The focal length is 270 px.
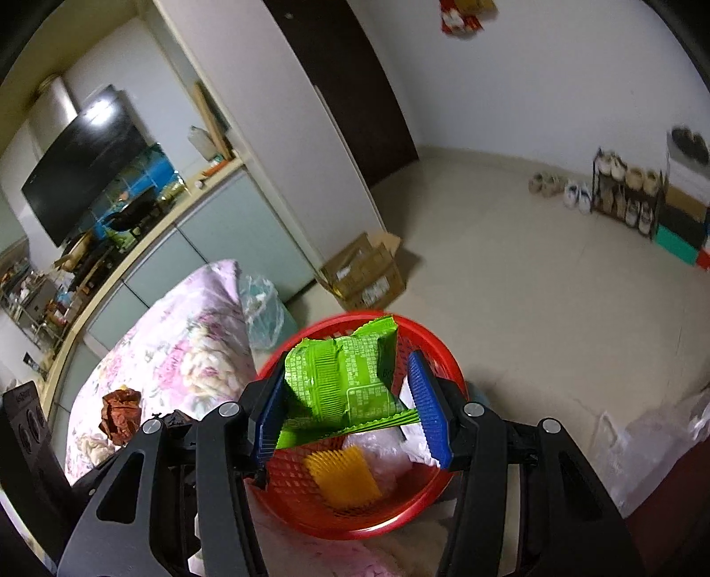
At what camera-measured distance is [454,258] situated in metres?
1.18

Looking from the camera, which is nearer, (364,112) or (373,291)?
(373,291)

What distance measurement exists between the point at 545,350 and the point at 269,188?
44.17 inches

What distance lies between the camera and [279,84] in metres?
0.69

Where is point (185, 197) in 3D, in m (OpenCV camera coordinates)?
(-0.760, -0.427, 1.024)

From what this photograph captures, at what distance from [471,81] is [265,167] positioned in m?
1.43

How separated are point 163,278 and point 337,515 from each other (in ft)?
3.88

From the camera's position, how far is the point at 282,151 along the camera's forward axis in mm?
813

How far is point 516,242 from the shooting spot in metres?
1.07

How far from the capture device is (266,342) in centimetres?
110.8

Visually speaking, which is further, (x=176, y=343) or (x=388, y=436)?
(x=176, y=343)

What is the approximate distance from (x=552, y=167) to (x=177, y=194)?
2241 mm

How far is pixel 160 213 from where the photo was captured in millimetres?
1092

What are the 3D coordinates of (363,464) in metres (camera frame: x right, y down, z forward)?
(0.011, 0.180, 0.243)

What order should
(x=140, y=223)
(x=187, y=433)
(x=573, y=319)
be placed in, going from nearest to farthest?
(x=187, y=433), (x=573, y=319), (x=140, y=223)

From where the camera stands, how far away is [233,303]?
0.46 metres

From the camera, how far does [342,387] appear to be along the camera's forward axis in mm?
98

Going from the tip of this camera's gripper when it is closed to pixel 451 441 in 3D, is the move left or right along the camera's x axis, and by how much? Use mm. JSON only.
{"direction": "right", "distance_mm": 26}

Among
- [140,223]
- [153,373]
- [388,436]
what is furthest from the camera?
[140,223]

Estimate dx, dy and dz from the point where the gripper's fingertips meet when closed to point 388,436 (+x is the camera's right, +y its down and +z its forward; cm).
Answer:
(4.1, 13.0, 15.2)

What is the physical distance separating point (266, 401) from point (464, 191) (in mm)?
1732

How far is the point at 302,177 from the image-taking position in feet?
2.94

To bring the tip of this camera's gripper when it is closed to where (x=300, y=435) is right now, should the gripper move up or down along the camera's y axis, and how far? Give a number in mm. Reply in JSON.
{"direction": "down", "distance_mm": 20}

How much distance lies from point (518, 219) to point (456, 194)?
47.2 centimetres

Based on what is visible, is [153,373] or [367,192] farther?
[367,192]

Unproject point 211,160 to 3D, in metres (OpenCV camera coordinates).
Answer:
(-0.800, -0.744, 1.272)

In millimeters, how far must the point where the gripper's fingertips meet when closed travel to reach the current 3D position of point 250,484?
156
